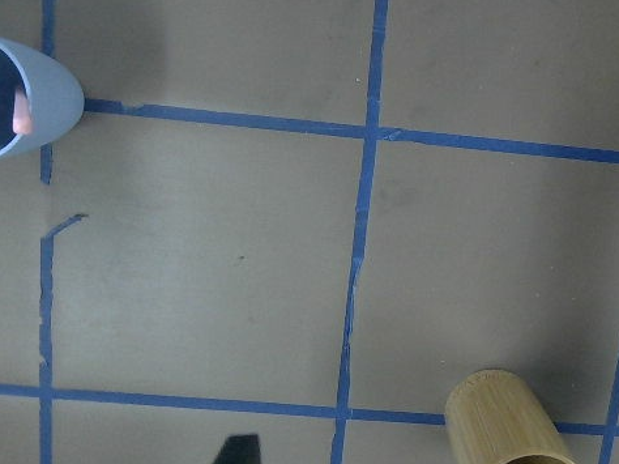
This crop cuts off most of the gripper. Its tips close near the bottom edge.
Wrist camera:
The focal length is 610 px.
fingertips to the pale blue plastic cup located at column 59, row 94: 0.367 metres.
